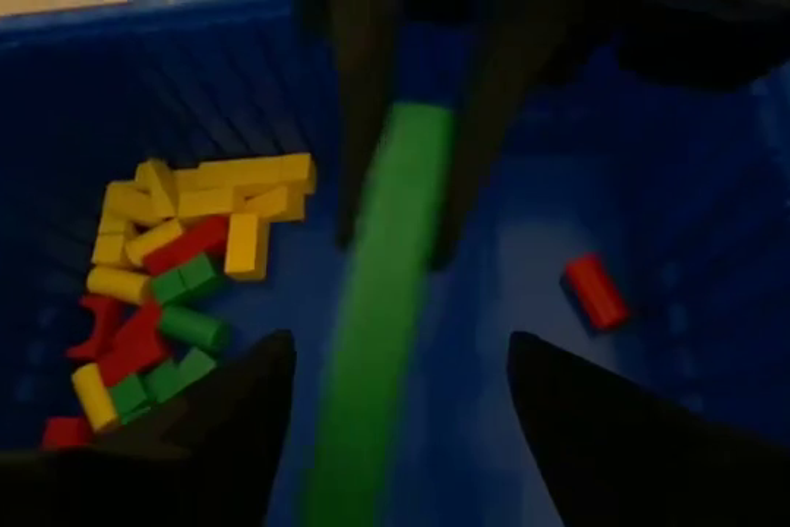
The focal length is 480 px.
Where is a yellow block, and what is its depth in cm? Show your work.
Pixel: (249, 229)
Opposite edges: (244, 280), (251, 213)
Span in the image = √((251 − 244)² + (280 − 213)²) = 67 px
Real span ≈ 6.6 cm
Distance from the camera = focal length × real span ÷ span in the image = 480 × 6.6 ÷ 67 = 47.3 cm
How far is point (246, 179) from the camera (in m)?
0.48
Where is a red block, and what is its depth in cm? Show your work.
Pixel: (587, 277)
Opposite edges: (578, 259), (615, 326)
Span in the image = √((615 − 578)² + (326 − 259)²) = 77 px
Real span ≈ 6.1 cm
Distance from the camera = focal length × real span ÷ span in the image = 480 × 6.1 ÷ 77 = 38.0 cm
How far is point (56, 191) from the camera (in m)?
0.43
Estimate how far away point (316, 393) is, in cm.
42.6
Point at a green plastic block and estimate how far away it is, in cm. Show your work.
Pixel: (190, 327)
Opposite edges: (161, 316), (228, 341)
Span in the image = √((228 − 161)² + (341 − 316)²) = 72 px
Real span ≈ 6.8 cm
Distance from the camera = focal length × real span ÷ span in the image = 480 × 6.8 ÷ 72 = 45.3 cm
